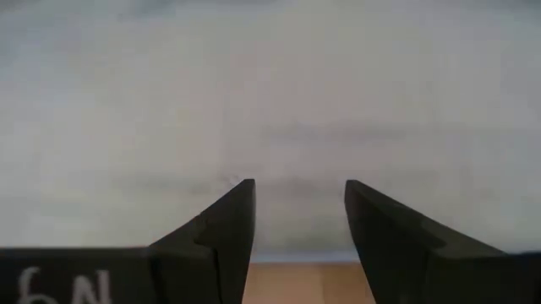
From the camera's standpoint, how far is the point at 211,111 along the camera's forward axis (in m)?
0.146

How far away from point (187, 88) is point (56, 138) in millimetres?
80

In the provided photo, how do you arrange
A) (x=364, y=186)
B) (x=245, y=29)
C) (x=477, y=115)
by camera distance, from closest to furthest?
(x=364, y=186)
(x=477, y=115)
(x=245, y=29)

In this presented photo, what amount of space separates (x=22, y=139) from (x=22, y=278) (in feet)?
0.542

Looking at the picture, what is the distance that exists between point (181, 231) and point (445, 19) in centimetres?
16.4

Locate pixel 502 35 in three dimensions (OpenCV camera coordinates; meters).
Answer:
(0.118, -0.059, 0.137)

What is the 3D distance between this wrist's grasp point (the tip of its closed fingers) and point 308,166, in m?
0.026

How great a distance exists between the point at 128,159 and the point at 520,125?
7.54 inches

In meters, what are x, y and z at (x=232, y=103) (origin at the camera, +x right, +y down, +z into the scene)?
(-0.019, -0.026, 0.145)

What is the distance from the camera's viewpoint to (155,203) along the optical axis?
0.136m

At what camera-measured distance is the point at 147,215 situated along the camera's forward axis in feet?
0.442

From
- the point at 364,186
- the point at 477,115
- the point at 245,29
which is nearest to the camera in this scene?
the point at 364,186

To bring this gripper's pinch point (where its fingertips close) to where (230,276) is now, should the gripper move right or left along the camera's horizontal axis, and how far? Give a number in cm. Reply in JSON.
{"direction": "left", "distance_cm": 2.2}

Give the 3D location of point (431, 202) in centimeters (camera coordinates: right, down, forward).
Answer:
(7.1, 2.2, 12.0)

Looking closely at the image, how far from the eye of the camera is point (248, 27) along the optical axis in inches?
6.19

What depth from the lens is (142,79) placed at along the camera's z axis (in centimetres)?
15.7

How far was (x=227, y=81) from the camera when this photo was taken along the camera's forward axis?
0.149 meters

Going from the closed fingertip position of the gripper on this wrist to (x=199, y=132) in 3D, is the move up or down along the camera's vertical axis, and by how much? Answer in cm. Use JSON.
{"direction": "up", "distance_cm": 2.9}

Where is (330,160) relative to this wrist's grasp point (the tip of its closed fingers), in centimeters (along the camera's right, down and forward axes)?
(1.9, -1.5, 2.1)

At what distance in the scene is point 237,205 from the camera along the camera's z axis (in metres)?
0.090

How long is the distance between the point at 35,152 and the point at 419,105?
0.680 ft

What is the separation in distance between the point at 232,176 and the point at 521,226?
0.126 m

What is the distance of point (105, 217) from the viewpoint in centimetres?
13.7

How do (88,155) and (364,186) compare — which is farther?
(88,155)

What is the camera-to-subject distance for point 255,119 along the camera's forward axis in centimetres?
14.1

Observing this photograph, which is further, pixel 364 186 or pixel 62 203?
pixel 62 203
